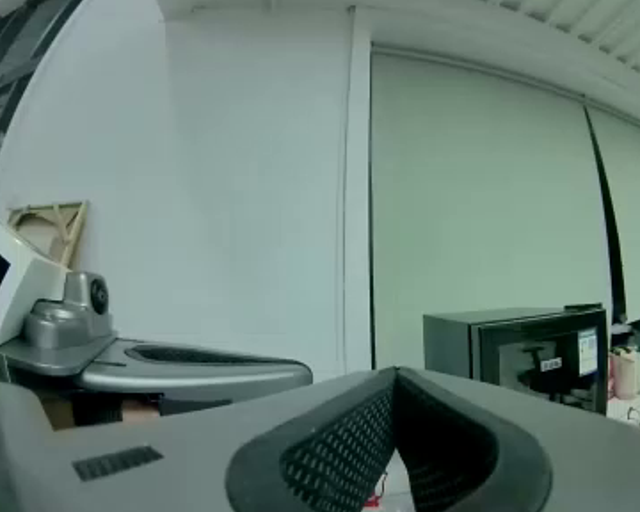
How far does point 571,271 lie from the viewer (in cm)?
119.2

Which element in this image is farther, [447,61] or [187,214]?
[447,61]

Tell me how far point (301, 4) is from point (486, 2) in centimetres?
124.6

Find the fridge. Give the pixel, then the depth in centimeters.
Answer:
[518, 345], 45.2 centimeters

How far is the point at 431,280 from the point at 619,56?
2.669 m

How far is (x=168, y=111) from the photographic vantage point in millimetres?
1254

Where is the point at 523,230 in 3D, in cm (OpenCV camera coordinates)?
(116.2, -14.4, 125.1)

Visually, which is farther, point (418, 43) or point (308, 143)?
point (418, 43)

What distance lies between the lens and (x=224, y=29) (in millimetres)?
1323

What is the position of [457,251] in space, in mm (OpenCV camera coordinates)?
(702, -18, 1256)

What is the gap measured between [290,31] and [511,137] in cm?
152.1

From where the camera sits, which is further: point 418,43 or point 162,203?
point 418,43

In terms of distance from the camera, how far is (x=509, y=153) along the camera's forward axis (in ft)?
4.353

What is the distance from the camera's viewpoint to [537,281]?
3.943 feet

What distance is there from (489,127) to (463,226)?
2.451 feet

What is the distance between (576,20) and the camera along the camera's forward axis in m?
0.942

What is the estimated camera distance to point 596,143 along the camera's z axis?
1.298 m

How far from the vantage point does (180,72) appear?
1291 mm
